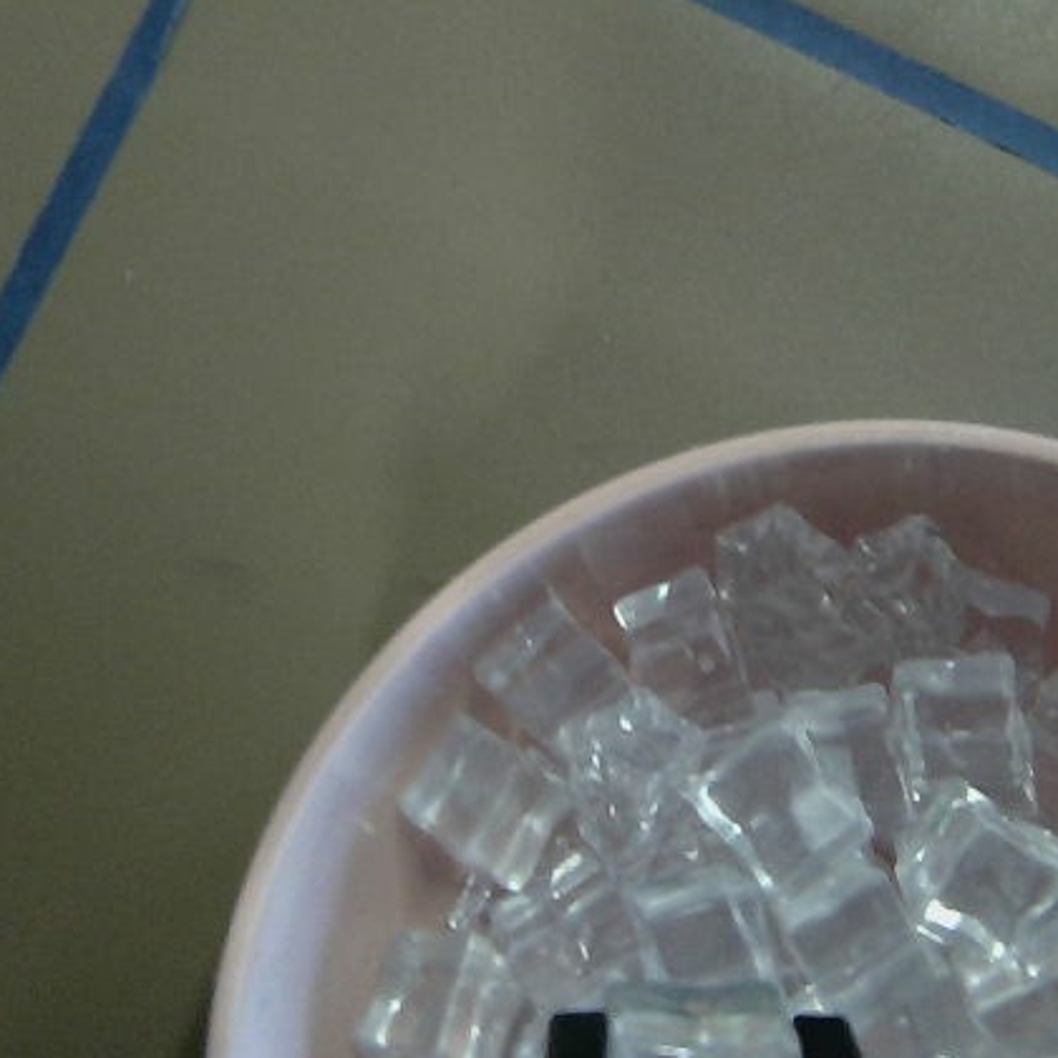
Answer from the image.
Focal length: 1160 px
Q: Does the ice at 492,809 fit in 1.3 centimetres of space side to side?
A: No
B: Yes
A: A: No
